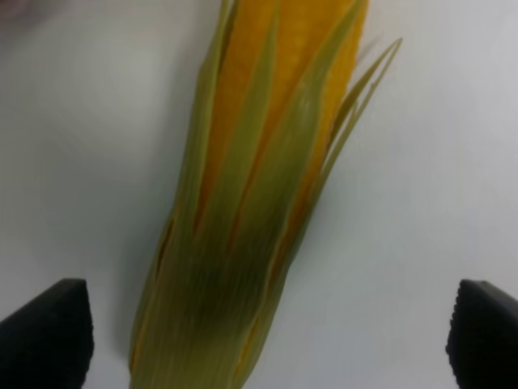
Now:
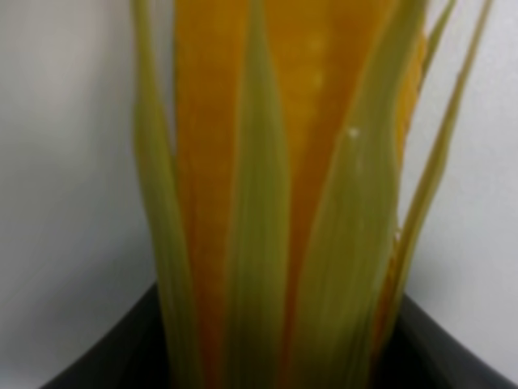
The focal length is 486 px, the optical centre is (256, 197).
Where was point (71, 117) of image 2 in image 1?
[155, 89]
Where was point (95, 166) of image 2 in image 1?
[167, 120]
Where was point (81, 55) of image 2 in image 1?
[162, 52]
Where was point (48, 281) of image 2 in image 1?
[134, 197]
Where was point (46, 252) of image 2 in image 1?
[134, 177]
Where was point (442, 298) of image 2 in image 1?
[390, 213]
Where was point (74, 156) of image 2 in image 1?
[155, 114]
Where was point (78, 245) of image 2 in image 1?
[154, 173]
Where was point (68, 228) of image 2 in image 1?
[148, 161]
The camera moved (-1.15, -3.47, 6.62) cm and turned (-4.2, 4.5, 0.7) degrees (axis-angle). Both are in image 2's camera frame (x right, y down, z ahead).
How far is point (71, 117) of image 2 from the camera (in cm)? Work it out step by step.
Same point in image 1: (155, 89)
Lens distortion: small
Corrected for the turn = (155, 89) rotated by (4.2, -4.5, -0.7) degrees = (110, 50)
Shift in y = 50 − 117 = -67 px
Pixels from centre = 50 − 197 = -147 px
Depth = (focal length × move down − pixels from centre × move ahead) ÷ shift = (486 × (-3.47) − (-147) × 6.62) ÷ (-67) = (-1686.42 − (-973.14)) ÷ (-67) = -713.28 ÷ (-67) = 10.6 cm
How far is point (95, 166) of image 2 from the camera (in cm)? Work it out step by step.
Same point in image 1: (167, 120)
Lens distortion: small
Corrected for the turn = (167, 120) rotated by (4.2, -4.5, -0.7) degrees = (124, 83)
Shift in y = 83 − 166 = -83 px
Pixels from centre = 83 − 197 = -114 px
Depth = (focal length × move down − pixels from centre × move ahead) ÷ shift = (486 × (-3.47) − (-114) × 6.62) ÷ (-83) = (-1686.42 − (-754.68)) ÷ (-83) = -931.74 ÷ (-83) = 11.2 cm
